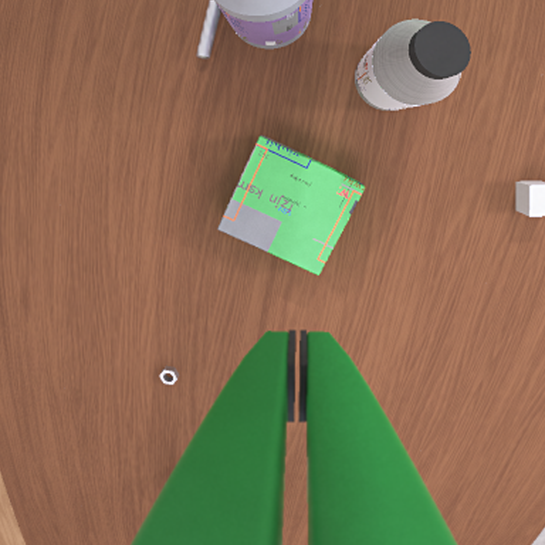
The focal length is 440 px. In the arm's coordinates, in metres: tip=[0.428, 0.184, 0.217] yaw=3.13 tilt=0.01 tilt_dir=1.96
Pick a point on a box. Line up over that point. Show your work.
Box: at (290, 205)
Going straight down, the gripper lands at: (298, 208)
Offset right in the image ≈ -0.006 m
Offset up in the image ≈ 0.002 m
Image right, in the arm's axes = (cos(yaw), sin(yaw)) = (cos(3.13), sin(3.13)) = (-1.000, 0.012)
Image up, in the arm's axes = (-sin(yaw), cos(yaw)) = (-0.012, -1.000)
Move = offset right * image right + offset up * image up = -0.006 * (-1.000, 0.012) + 0.002 * (-0.012, -1.000) = (0.006, -0.002) m
Target = tip + move = (0.428, 0.184) + (0.006, -0.002) = (0.434, 0.182) m
Distance to move = sqrt(0.006^2 + (-0.002)^2) = 0.006 m
Lined up to begin with (within 0.02 m)? 0.006 < 0.02, so yes
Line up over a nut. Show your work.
Nut: at (166, 378)
Going straight down, the gripper lands at: (298, 208)
Offset right in the image ≈ -0.130 m
Offset up in the image ≈ -0.174 m
Image right, in the arm's axes = (cos(yaw), sin(yaw)) = (cos(3.13), sin(3.13)) = (-1.000, 0.012)
Image up, in the arm's axes = (-sin(yaw), cos(yaw)) = (-0.012, -1.000)
Move = offset right * image right + offset up * image up = -0.130 * (-1.000, 0.012) + (-0.174) * (-0.012, -1.000) = (0.132, 0.172) m
Target = tip + move = (0.428, 0.184) + (0.132, 0.172) = (0.560, 0.356) m
Distance to move = sqrt(0.132^2 + 0.172^2) = 0.217 m
Lined up to begin with (within 0.02 m)? 0.217 >= 0.02, so no
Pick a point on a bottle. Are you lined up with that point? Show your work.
Bottle: at (410, 64)
Going straight down, the gripper lands at: (298, 208)
Offset right in the image ≈ 0.059 m
Offset up in the image ≈ 0.098 m
Image right, in the arm's axes = (cos(yaw), sin(yaw)) = (cos(3.13), sin(3.13)) = (-1.000, 0.012)
Image up, in the arm's axes = (-sin(yaw), cos(yaw)) = (-0.012, -1.000)
Move = offset right * image right + offset up * image up = 0.059 * (-1.000, 0.012) + 0.098 * (-0.012, -1.000) = (-0.060, -0.097) m
Target = tip + move = (0.428, 0.184) + (-0.060, -0.097) = (0.368, 0.087) m
Distance to move = sqrt((-0.060)^2 + (-0.097)^2) = 0.114 m
Lined up (within 0.02 m)? 0.114 >= 0.02, so no
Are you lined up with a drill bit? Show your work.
Drill bit: at (209, 30)
Going straight down, the gripper lands at: (298, 208)
Offset right in the image ≈ -0.071 m
Offset up in the image ≈ 0.143 m
Image right, in the arm's axes = (cos(yaw), sin(yaw)) = (cos(3.13), sin(3.13)) = (-1.000, 0.012)
Image up, in the arm's axes = (-sin(yaw), cos(yaw)) = (-0.012, -1.000)
Move = offset right * image right + offset up * image up = -0.071 * (-1.000, 0.012) + 0.143 * (-0.012, -1.000) = (0.069, -0.144) m
Target = tip + move = (0.428, 0.184) + (0.069, -0.144) = (0.497, 0.040) m
Distance to move = sqrt(0.069^2 + (-0.144)^2) = 0.160 m
Lined up (within 0.02 m)? 0.160 >= 0.02, so no
